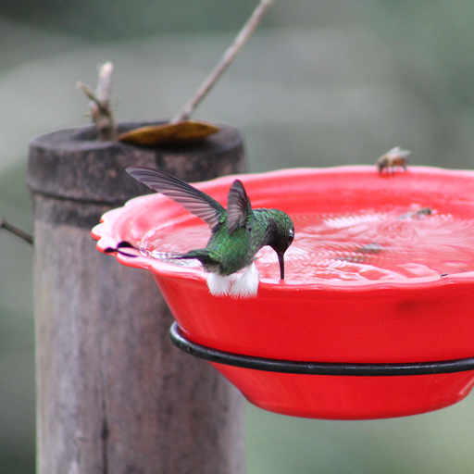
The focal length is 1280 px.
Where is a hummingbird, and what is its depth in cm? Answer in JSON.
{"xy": [226, 231], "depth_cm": 44.3}
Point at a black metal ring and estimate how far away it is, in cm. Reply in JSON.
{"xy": [348, 367], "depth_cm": 42.1}
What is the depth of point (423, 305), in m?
0.41
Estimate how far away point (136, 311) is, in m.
0.53
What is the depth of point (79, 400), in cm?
53.5
